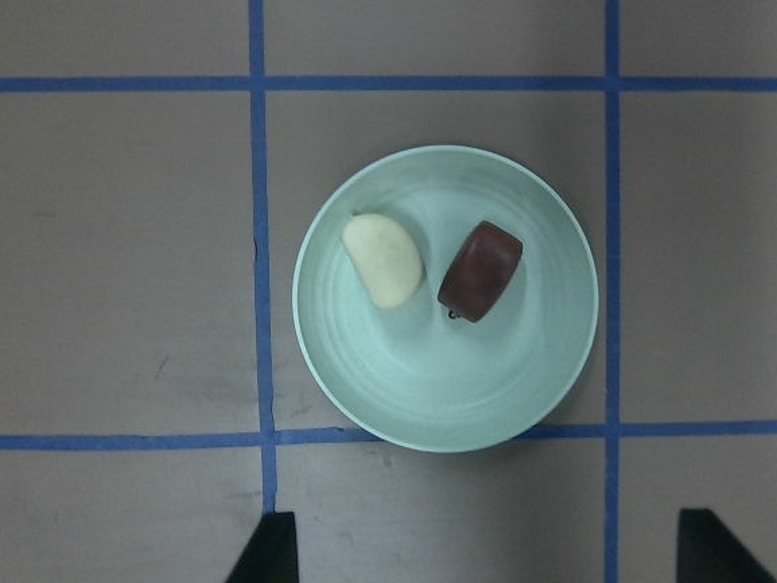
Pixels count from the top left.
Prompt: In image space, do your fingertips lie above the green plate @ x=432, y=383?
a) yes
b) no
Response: b) no

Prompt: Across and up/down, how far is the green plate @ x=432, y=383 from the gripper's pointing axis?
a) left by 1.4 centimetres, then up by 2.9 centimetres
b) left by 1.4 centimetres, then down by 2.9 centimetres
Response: b) left by 1.4 centimetres, then down by 2.9 centimetres

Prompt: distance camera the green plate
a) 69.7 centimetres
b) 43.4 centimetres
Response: b) 43.4 centimetres

